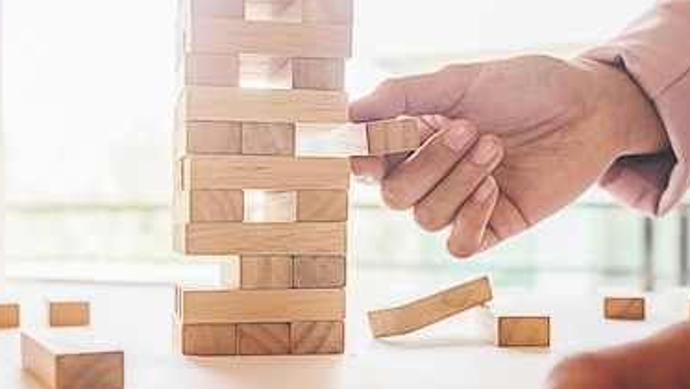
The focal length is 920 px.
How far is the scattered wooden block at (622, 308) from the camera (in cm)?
51.2
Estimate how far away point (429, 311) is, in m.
0.455
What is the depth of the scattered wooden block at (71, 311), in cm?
48.0
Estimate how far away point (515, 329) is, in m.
0.426
